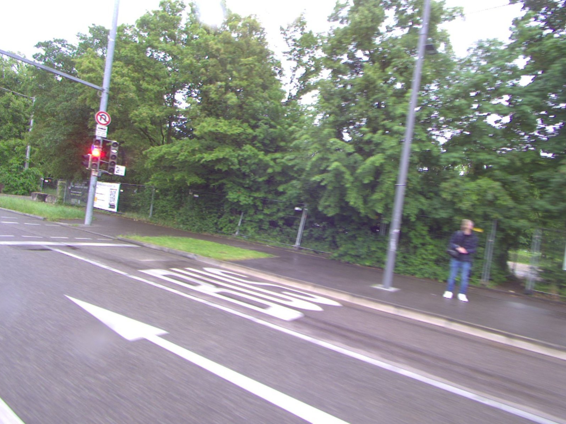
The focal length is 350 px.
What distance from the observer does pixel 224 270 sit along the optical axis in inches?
376

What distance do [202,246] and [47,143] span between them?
14594 millimetres

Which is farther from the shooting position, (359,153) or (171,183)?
(171,183)

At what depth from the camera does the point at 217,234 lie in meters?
17.3

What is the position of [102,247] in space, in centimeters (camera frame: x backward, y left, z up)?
(-1038, 520, -99)

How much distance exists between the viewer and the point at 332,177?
36.5 feet

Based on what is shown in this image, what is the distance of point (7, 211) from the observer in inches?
737

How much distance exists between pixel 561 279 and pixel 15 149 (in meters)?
46.6

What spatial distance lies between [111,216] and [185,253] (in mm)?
13758

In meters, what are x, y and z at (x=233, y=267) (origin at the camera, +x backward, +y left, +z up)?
(-9.50, 1.33, -1.46)

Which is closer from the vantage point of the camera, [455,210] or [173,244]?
[455,210]

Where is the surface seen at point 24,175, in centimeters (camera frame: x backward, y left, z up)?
(-3585, 2527, 340)

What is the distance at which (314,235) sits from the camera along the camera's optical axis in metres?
14.4

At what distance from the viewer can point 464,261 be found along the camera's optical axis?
321 inches

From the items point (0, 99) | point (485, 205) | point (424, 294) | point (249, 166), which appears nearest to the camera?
point (424, 294)

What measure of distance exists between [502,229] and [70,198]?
27.3 m

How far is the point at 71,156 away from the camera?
2376cm

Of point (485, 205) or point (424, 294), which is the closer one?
point (424, 294)

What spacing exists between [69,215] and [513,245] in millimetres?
19725

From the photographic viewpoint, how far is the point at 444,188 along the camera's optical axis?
10.6 metres

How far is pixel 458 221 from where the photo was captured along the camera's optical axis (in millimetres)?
10658

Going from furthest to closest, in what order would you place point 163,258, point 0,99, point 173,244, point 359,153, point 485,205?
1. point 0,99
2. point 359,153
3. point 173,244
4. point 485,205
5. point 163,258

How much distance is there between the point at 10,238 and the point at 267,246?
339 inches
